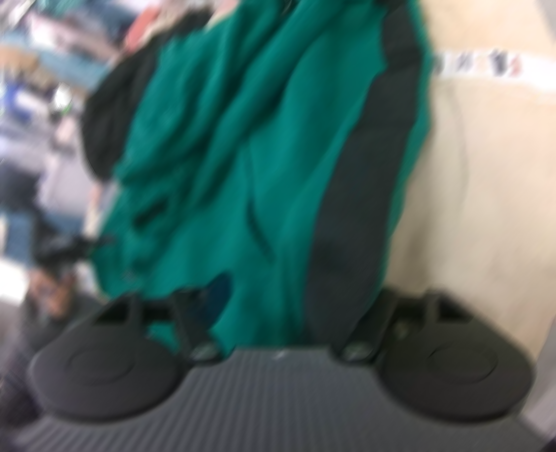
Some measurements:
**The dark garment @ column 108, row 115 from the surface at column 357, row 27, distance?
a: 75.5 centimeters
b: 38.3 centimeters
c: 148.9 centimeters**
a

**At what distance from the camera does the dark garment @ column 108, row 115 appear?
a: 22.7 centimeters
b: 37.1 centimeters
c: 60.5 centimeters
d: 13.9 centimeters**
c

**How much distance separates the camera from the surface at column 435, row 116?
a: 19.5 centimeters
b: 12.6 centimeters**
b

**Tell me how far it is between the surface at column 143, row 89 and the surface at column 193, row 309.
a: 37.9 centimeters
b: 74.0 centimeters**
b

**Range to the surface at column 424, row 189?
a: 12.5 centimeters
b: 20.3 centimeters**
a

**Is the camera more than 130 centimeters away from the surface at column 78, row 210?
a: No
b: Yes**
b

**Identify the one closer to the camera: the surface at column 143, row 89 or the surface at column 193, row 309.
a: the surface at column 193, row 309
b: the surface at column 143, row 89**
a

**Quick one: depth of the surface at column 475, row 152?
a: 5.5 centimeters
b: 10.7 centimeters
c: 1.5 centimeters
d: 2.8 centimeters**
b

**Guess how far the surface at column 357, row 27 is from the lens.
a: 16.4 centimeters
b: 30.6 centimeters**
a

